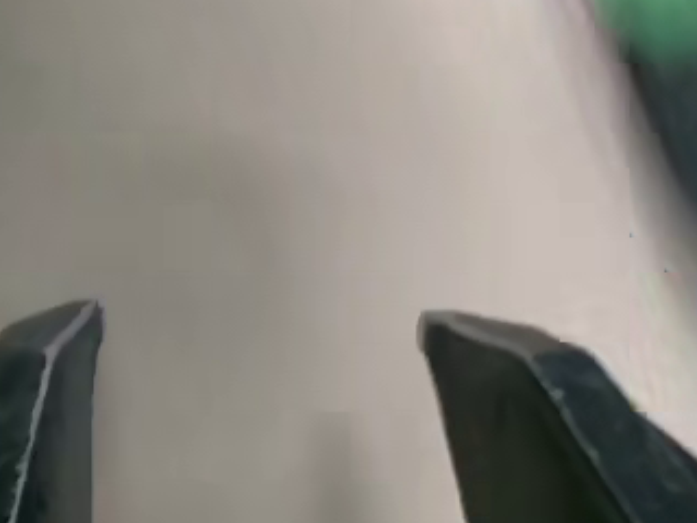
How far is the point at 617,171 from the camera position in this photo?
221mm

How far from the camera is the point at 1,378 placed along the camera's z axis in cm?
7.0

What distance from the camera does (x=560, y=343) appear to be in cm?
8.3

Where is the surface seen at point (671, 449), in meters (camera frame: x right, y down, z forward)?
(0.025, 0.015, 0.072)

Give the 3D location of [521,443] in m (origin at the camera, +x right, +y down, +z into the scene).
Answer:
(0.015, 0.016, 0.079)

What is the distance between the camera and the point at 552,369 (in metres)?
0.08

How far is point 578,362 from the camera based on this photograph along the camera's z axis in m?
0.08

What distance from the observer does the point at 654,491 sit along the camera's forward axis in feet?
0.22

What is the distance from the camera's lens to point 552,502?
0.243 feet

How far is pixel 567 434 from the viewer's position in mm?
72

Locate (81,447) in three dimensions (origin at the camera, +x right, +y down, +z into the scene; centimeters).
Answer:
(-2.6, 1.8, 8.0)

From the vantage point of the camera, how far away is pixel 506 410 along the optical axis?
0.272ft
